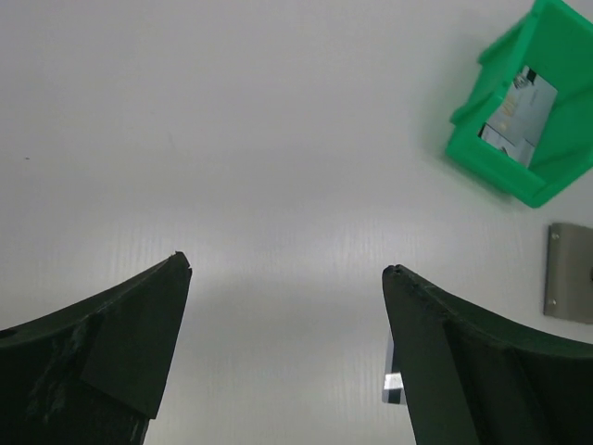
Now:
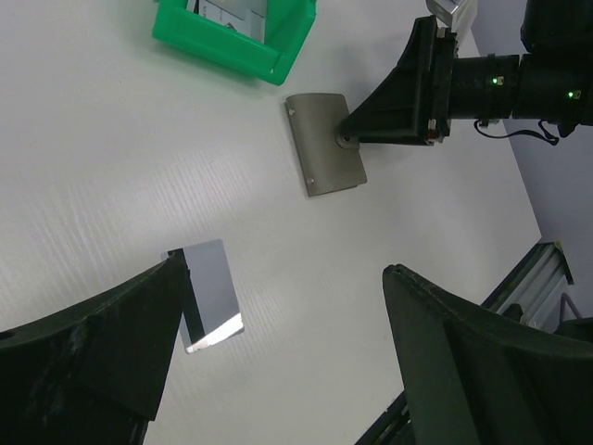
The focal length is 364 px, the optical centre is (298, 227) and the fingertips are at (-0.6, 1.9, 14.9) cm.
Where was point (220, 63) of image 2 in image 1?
[487, 179]
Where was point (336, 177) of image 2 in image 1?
[576, 309]
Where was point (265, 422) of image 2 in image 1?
out of view
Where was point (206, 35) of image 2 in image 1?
[486, 158]
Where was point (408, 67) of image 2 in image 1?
out of view
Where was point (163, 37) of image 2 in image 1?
[452, 153]
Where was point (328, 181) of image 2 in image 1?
[567, 309]
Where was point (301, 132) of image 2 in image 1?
[558, 256]
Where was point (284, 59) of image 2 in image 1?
[550, 189]
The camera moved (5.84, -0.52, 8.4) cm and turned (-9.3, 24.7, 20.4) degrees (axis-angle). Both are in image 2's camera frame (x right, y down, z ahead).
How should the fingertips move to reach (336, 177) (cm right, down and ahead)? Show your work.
In image 1: (576, 309)
Lens distortion: too large to triangulate
Estimated depth ≈ 38.4 cm
Right of the camera = (x − centre x) × depth / focal length = (336 − 298) × 38.4 / 364 = 4.0 cm
Down from the camera = (y − centre y) × depth / focal length = (177 − 227) × 38.4 / 364 = -5.3 cm
From the fingertips = (right, down, depth) − fingertips = (4.0, -5.3, 38.4) − (-0.6, 1.9, 14.9) = (4.6, -7.2, 23.5) cm
Is that point where the fingertips would close? no
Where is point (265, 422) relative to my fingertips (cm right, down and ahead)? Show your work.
In image 1: out of view, so can't triangulate
Estimated depth ≈ 32.0 cm
Right of the camera ≈ -3.0 cm
Down from the camera ≈ 17.3 cm
From the fingertips = (right, down, depth) − fingertips = (-3.0, 17.3, 32.0) − (-0.6, 1.9, 14.9) = (-2.4, 15.4, 17.1) cm
Is that point where the fingertips would close? no
